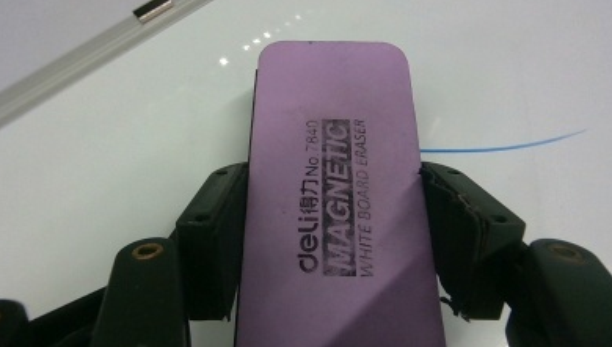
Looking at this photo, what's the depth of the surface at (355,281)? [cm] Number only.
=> 7.9
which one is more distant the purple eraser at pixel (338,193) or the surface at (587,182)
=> surface at (587,182)
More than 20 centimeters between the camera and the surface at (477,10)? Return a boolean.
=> false
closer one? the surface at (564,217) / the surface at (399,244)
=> surface at (399,244)
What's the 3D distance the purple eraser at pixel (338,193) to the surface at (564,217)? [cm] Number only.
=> 9.1
